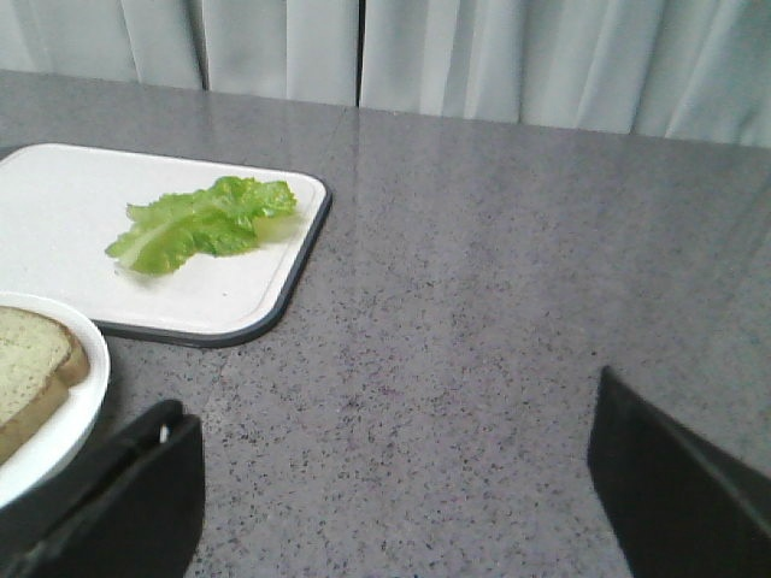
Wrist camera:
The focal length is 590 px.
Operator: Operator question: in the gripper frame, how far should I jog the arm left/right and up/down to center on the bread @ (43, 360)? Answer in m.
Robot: 0.192 left, then 0.090 down
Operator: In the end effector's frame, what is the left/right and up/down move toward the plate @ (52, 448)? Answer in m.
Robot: 0.173 left, then 0.120 down
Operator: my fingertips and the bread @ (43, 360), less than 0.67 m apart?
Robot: yes
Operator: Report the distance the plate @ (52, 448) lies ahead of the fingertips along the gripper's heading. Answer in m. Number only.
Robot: 0.157
